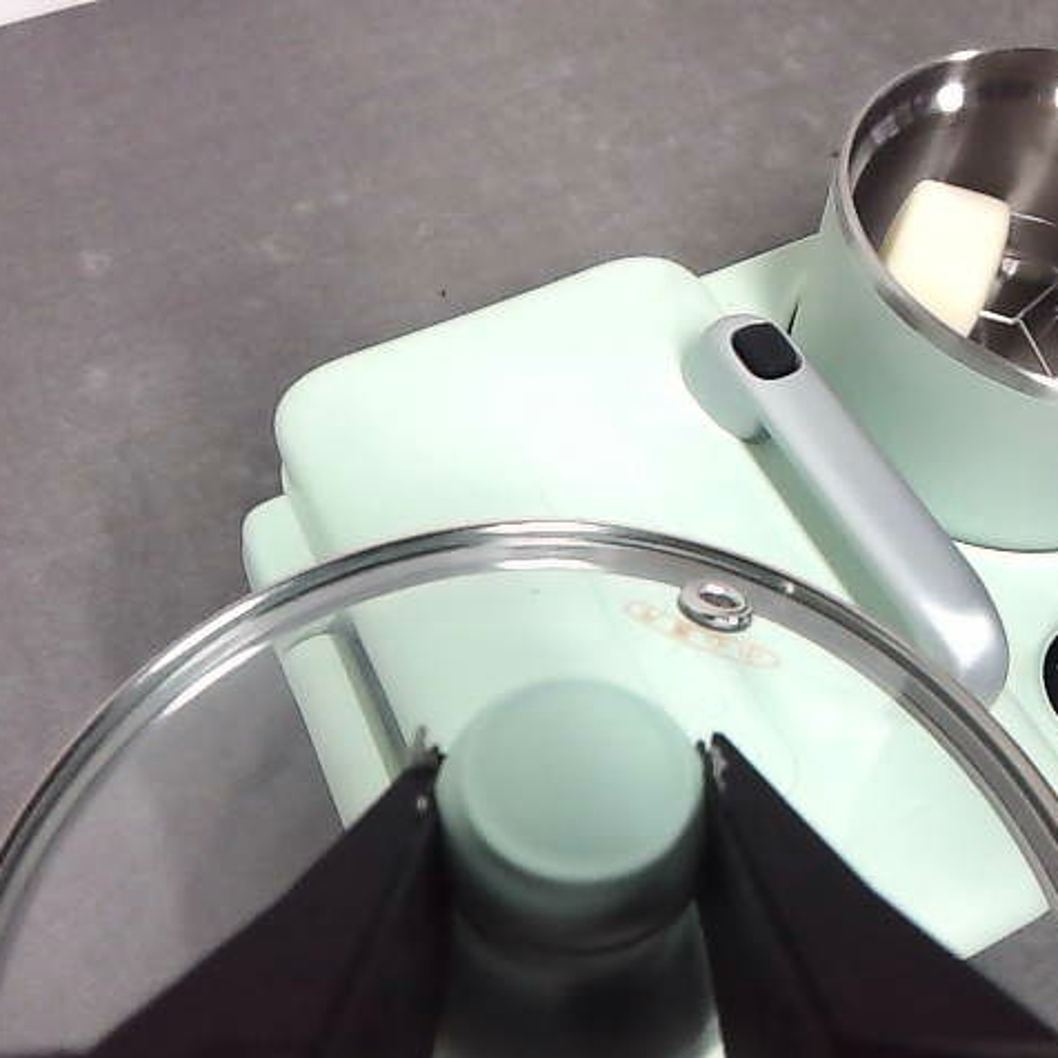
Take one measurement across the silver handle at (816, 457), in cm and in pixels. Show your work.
Physical span: about 13.5 cm
Opposite edges: (709, 327), (1001, 683)
Span in pixels = sqrt((1001 - 709)^2 + (683 - 327)^2) = 460 px
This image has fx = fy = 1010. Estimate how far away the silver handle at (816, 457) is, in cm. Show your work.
Distance = focal length * physical span / span in pixels = 1010 * 13.5 / 460 = 29.6 cm
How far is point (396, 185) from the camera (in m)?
0.515
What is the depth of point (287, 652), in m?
0.174
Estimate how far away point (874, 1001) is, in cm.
7.1
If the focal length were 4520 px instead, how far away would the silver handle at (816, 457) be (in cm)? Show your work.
Distance = focal length * physical span / span in pixels = 4520 * 13.5 / 460 = 132.7 cm
